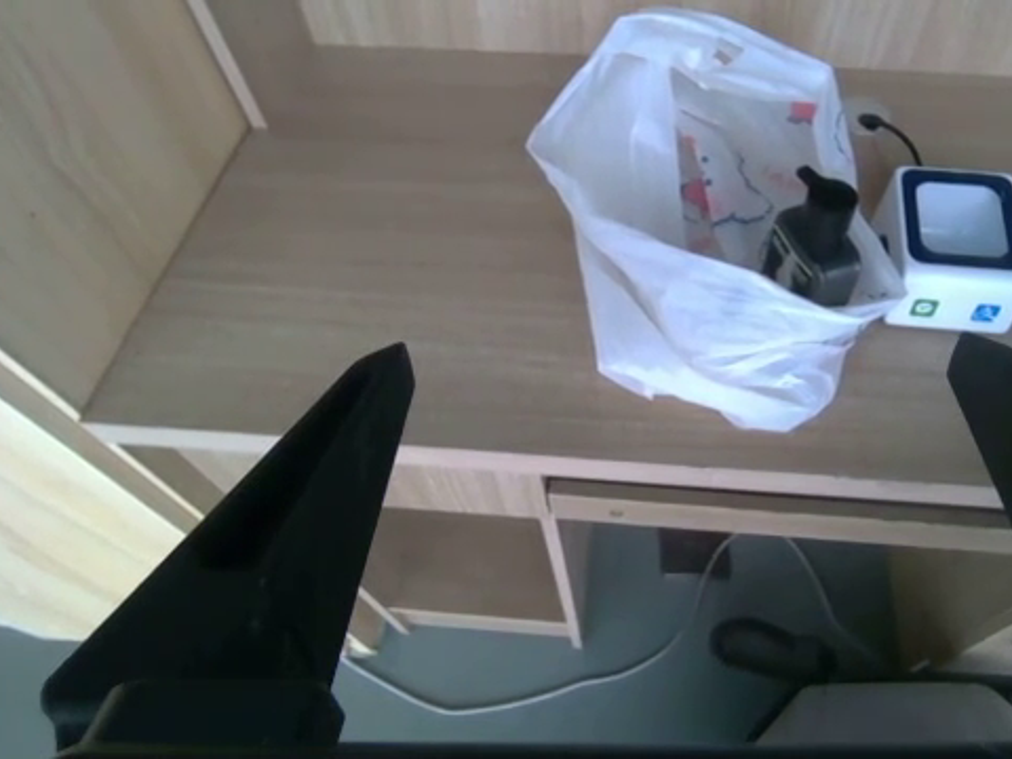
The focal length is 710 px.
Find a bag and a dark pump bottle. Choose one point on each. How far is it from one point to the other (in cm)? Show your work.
Bag: pixel (694, 112), depth ≈ 61.8 cm
Dark pump bottle: pixel (812, 260), depth ≈ 44.8 cm
Offset in the image plane ≈ 17.2 cm
Depth offset = 61.8 - 44.8 = 17.0 cm
Straight-line distance = √(offset in the image plane² + depth offset²) = √(17.2² + 17.0²) = 24.2 cm
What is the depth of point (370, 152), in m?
0.649
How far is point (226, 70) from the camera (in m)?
0.617
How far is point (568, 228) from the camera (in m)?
0.596
